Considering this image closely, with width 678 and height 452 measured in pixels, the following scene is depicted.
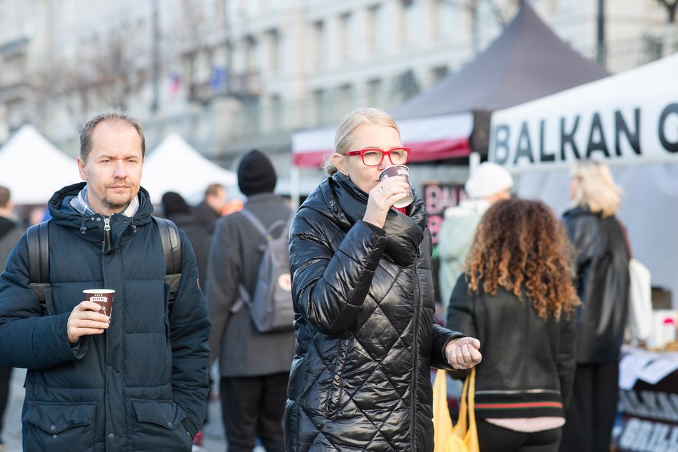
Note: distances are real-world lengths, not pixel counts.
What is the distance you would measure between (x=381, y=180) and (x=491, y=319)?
154 cm

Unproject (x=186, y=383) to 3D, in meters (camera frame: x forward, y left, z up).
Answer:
(3.16, 0.51, -0.53)

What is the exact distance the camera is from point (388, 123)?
3014mm

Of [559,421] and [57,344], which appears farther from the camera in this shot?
[559,421]

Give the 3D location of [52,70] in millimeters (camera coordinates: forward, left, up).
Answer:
(50718, 15442, 8360)

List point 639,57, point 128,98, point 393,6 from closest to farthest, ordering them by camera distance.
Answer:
point 639,57 → point 393,6 → point 128,98

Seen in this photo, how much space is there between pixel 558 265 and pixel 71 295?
7.30ft

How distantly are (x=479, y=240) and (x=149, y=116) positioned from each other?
5724 centimetres

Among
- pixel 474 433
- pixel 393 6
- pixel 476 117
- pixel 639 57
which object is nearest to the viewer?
pixel 474 433

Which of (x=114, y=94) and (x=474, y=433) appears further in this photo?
(x=114, y=94)

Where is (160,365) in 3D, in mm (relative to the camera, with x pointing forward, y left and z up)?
(3036, 575, -448)

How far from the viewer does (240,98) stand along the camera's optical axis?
45.3m

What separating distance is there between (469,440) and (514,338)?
483 mm

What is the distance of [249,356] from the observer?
5299 mm

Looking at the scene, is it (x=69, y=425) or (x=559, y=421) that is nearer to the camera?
(x=69, y=425)

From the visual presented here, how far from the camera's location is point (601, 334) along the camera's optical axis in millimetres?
5914

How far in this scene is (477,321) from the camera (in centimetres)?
415

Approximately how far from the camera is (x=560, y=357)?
4236 millimetres

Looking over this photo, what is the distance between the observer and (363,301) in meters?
2.79

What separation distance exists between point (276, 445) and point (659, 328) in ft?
9.17

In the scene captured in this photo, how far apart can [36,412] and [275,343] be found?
8.20 feet

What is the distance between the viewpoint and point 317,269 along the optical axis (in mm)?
2844

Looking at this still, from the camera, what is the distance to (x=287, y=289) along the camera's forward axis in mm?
5288
